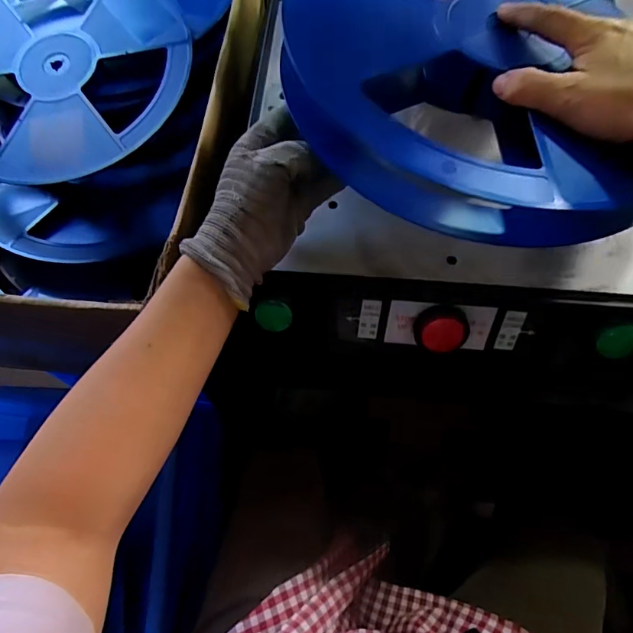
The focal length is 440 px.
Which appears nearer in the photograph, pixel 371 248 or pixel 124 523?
pixel 124 523

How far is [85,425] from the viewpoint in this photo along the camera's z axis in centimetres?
25.0

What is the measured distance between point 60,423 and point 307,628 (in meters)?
0.346

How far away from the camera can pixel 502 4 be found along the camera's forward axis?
35.0 centimetres

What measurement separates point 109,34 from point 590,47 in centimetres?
51.6

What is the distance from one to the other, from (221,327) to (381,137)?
0.160 metres

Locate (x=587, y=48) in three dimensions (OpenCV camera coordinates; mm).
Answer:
(166, -164, 299)

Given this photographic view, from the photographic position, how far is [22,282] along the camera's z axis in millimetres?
580

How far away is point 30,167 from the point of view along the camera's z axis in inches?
19.07

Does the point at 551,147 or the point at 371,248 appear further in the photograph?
the point at 371,248

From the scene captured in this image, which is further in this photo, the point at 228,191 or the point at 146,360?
the point at 228,191

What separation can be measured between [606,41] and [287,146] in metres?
0.200

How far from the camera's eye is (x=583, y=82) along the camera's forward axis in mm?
286

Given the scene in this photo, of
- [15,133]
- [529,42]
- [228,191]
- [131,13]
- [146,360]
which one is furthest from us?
[131,13]

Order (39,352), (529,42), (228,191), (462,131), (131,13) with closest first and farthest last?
(228,191), (529,42), (462,131), (131,13), (39,352)

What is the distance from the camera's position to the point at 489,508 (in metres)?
0.973

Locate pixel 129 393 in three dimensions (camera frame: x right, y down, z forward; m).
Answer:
(-0.114, 0.047, 0.257)

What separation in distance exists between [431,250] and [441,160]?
10.2 centimetres

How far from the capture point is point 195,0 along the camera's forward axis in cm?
58.4

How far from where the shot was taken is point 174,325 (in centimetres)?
27.7

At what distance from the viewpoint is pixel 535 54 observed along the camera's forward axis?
341 millimetres

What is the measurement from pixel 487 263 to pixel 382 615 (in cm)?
48.0

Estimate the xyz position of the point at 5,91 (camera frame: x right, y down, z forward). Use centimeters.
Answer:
(-38.4, -27.6, 53.1)
